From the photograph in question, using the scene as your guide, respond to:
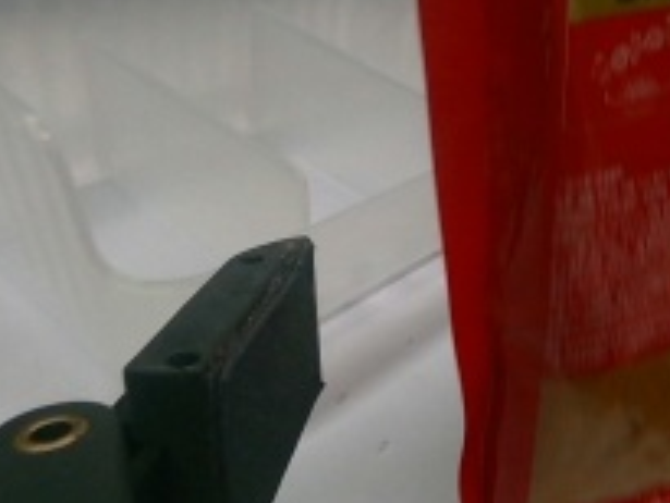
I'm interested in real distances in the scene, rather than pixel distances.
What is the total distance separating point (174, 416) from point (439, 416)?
0.17 m

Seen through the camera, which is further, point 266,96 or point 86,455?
point 266,96

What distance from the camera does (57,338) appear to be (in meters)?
0.24

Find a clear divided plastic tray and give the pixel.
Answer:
[155, 115]

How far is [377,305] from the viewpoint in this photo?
26.5 cm

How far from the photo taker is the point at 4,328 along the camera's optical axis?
0.25m

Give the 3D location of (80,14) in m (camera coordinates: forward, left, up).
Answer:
(0.290, 0.094, 0.090)

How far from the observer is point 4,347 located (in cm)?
24.1

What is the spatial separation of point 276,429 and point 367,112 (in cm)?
21.9

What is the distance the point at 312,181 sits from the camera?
0.33 metres

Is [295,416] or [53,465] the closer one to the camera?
[53,465]

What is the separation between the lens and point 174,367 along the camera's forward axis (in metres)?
0.07

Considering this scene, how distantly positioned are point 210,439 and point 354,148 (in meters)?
0.24

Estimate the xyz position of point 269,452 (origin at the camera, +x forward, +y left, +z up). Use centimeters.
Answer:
(8.3, 0.7, -2.3)

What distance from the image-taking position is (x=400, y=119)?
27.6 cm

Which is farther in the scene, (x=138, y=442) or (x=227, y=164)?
(x=227, y=164)

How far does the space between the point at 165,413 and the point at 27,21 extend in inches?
9.73

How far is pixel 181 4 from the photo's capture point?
1.034ft
